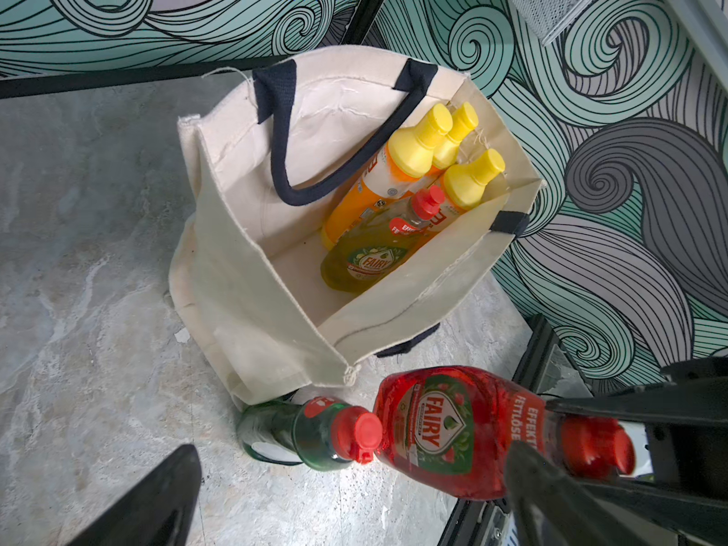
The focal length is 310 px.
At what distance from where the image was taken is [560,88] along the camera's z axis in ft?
1.779

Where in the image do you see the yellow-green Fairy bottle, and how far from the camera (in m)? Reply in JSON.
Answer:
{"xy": [370, 255], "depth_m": 0.382}

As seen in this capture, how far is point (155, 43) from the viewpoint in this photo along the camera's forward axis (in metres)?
0.431

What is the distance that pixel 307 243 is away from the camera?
0.445 meters

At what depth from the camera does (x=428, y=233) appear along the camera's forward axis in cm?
34.5

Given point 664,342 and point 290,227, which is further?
point 664,342

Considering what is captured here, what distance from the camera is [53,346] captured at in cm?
27.2

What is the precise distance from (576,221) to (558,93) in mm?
221

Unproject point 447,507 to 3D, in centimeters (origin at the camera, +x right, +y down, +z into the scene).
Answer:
(11.5, 30.7, 42.7)

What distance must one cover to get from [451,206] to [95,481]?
1.386 feet

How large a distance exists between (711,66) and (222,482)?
2.569ft

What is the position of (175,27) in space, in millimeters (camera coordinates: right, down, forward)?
(-272, -331, 435)

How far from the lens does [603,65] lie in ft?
1.641

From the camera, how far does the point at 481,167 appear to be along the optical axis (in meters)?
0.341

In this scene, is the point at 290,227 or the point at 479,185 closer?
the point at 479,185

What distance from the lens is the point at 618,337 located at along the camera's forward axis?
0.662 metres

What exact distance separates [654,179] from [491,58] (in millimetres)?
336

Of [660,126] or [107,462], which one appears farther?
[660,126]
